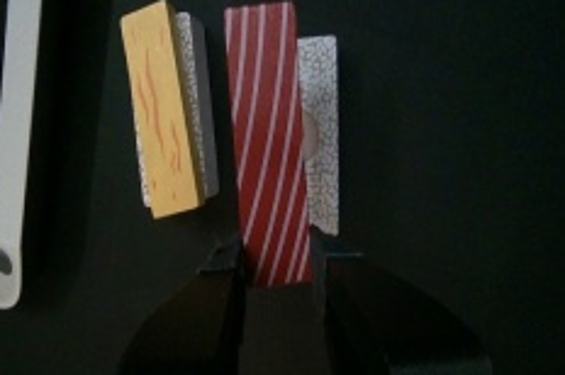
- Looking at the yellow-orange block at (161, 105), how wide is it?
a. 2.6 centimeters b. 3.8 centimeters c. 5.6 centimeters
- a.
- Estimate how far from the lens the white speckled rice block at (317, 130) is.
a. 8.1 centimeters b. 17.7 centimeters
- b.
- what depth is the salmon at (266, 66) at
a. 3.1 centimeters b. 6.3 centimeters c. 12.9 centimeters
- c.
